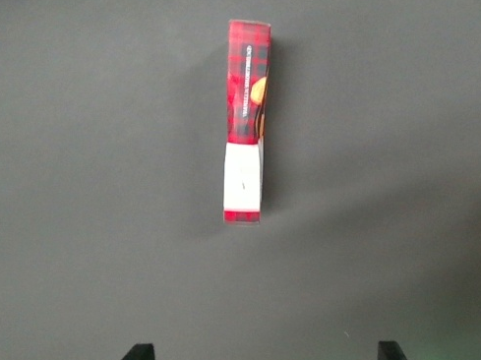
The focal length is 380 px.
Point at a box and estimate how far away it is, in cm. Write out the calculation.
Position in the image: (243, 118)
Opposite edges: (243, 223), (250, 21)
Span in the image = sqrt((250 - 243)^2 + (223 - 21)^2) = 202 px
Real span ≈ 21.2 cm
Depth = focal length * real span / span in the image = 380 * 21.2 / 202 = 39.9 cm
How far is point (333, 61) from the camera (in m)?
0.480
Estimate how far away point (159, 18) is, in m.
0.448
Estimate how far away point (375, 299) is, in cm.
60.3
